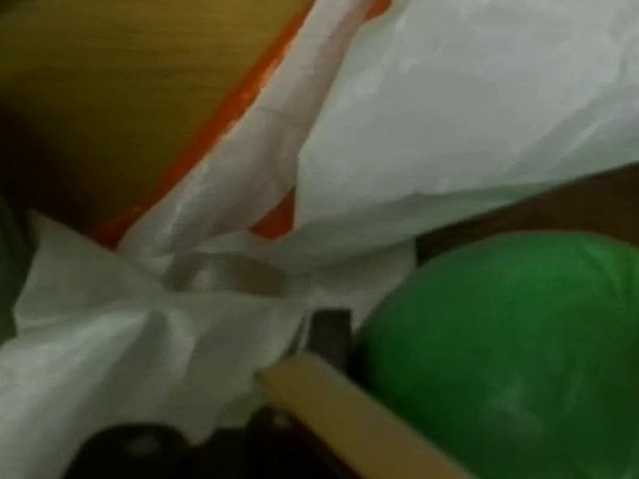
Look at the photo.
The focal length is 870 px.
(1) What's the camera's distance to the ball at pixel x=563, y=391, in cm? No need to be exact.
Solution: 12 centimetres
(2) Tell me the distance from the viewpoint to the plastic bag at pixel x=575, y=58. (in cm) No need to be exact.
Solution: 16 centimetres
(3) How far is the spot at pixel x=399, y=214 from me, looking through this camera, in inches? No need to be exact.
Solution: 7 inches
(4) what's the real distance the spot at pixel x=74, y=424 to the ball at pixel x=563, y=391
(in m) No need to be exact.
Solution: 0.09 metres
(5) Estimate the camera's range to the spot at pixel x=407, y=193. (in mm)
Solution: 174 millimetres
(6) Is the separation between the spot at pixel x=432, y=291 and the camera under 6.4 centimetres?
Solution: no
